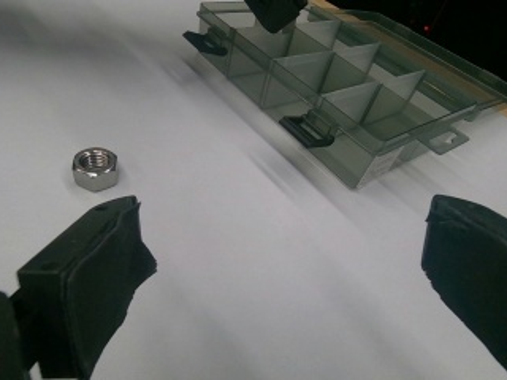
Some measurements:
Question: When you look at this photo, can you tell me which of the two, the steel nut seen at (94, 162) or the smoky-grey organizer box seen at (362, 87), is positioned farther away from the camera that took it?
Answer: smoky-grey organizer box

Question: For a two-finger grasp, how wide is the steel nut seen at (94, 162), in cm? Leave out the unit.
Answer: 2.1

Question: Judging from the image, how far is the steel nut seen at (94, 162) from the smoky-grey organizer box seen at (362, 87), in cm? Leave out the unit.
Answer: 17.7

